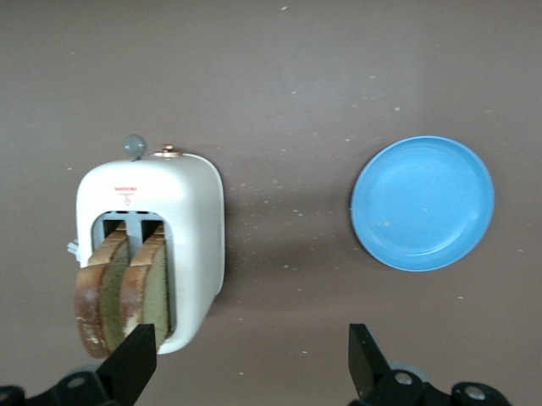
Gripper's leading side when heading for the white toaster, camera view: left or right?
(a) right
(b) left
(b)
Turning the picture 90 degrees anticlockwise into portrait, which half would hold the white toaster, the top or bottom?
(a) top
(b) bottom
(b)
After turning this image 90 degrees to the left, is the blue plate at [422, 198] in the top or bottom half?
(a) top
(b) bottom
(a)
